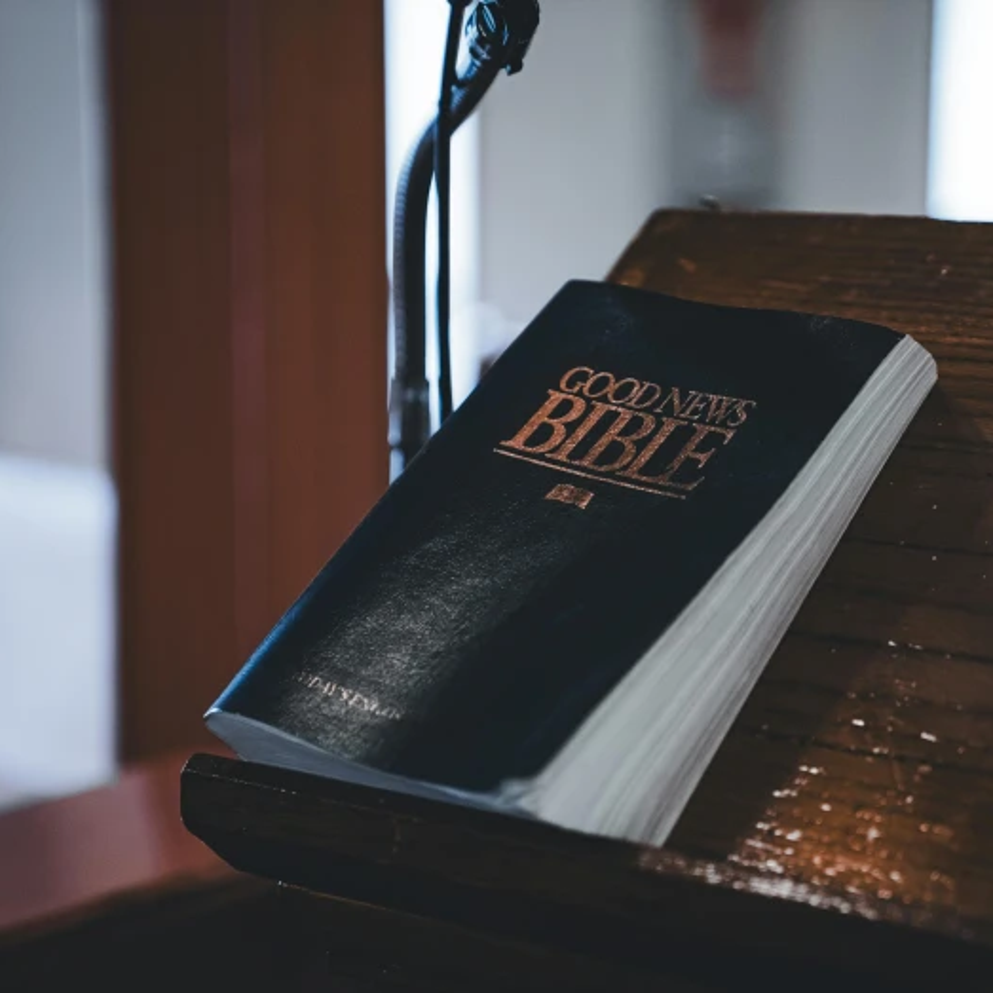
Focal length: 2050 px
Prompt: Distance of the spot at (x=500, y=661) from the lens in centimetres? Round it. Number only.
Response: 55

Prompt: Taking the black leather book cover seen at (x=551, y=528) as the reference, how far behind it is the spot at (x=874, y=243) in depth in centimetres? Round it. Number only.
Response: 18

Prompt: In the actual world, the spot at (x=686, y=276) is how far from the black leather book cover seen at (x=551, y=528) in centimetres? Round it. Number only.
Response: 20

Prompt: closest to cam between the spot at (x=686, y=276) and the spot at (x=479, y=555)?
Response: spot at (x=479, y=555)

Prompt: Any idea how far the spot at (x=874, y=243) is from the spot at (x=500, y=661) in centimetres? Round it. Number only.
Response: 28

